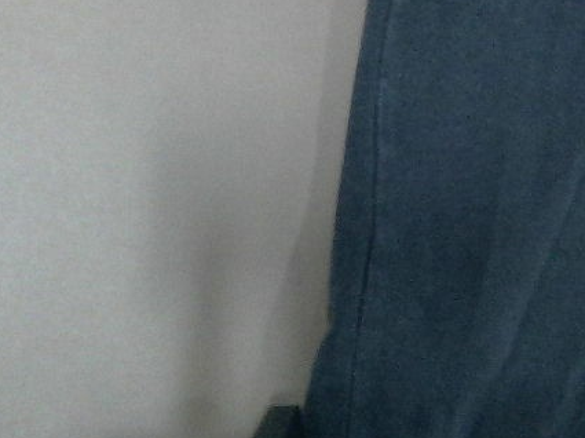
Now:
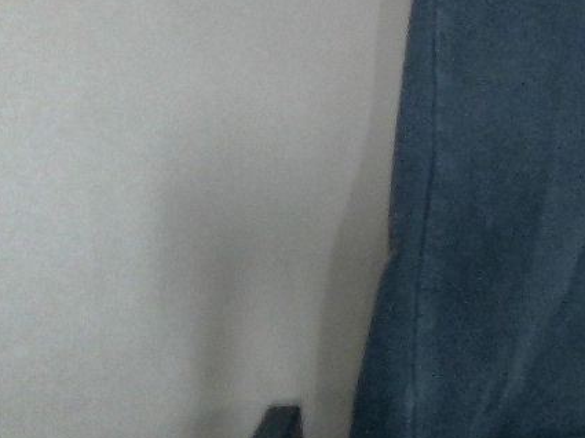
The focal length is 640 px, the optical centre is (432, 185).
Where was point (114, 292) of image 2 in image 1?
[43, 372]
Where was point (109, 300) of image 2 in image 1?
[37, 380]
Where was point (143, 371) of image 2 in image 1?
out of view
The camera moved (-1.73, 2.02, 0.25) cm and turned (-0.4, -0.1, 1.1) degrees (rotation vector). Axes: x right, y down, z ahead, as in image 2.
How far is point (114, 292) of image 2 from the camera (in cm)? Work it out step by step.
Same point in image 1: (43, 372)
Lens distortion: small
Without the rotation = (43, 372) rotated by (0.4, 0.1, -1.1) degrees = (49, 374)
Disparity in y = 374 - 292 = 82 px
Pixels from centre = 374 - 185 = 189 px
Depth = (focal length * move down - pixels from centre * move ahead) / disparity = (640 * 2.02 - 189 * 0.25) / 82 = (1292.8 - 47.25) / 82 = 1245.55 / 82 = 15.2 cm
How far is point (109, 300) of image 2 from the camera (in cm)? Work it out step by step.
Same point in image 1: (37, 380)
Lens distortion: small
Without the rotation = (37, 380) rotated by (0.4, 0.1, -1.1) degrees = (43, 382)
Disparity in y = 382 - 300 = 82 px
Pixels from centre = 382 - 185 = 197 px
Depth = (focal length * move down - pixels from centre * move ahead) / disparity = (640 * 2.02 - 197 * 0.25) / 82 = (1292.8 - 49.25) / 82 = 1243.55 / 82 = 15.2 cm
